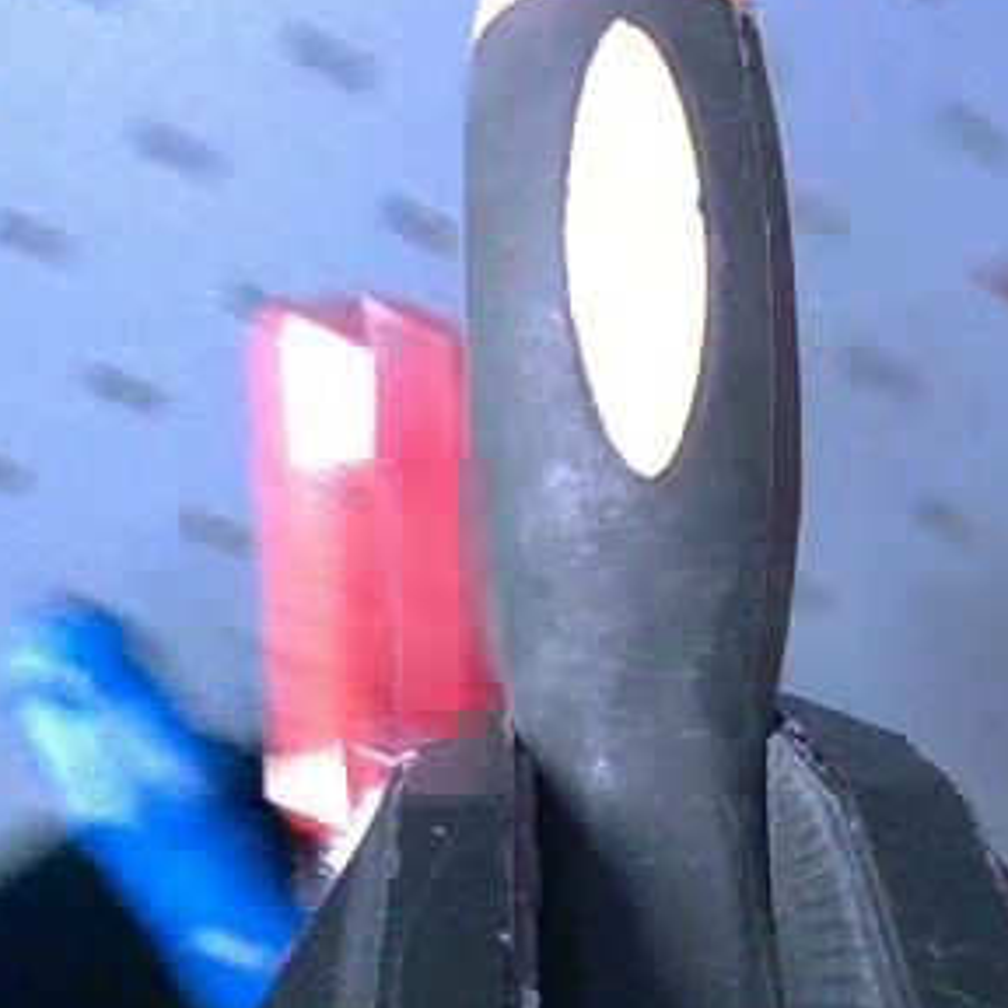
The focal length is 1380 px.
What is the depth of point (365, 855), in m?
0.079
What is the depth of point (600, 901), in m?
0.088
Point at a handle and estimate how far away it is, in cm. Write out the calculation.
Location: (628, 190)
Opposite edges: (480, 524), (795, 512)
Apparent size = sqrt((795 - 480)^2 + (524 - 512)^2) = 315 px
Physical size ≈ 2.1 cm
Distance = focal length * physical size / apparent size = 1380 * 2.1 / 315 = 9.2 cm
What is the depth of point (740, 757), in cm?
9.0
